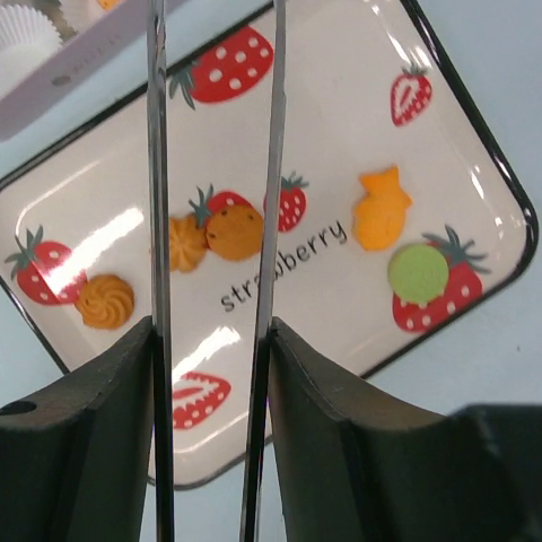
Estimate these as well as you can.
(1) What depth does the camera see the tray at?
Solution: I'd say 32.5 cm.
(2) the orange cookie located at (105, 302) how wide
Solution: 4.1 cm
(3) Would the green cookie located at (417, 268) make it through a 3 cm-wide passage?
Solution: No
